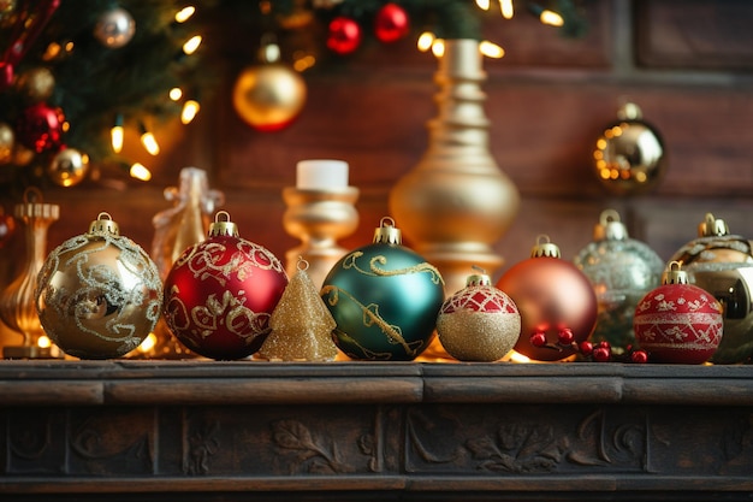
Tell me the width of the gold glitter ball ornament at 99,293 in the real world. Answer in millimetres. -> 78 mm
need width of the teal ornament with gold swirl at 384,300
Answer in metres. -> 0.079 m
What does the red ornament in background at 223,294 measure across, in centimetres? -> 8.6 cm
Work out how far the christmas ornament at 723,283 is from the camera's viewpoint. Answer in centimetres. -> 105.1 cm
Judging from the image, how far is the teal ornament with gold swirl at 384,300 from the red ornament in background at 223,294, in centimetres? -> 10.3 cm
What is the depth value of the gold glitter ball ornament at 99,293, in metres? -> 0.961 m
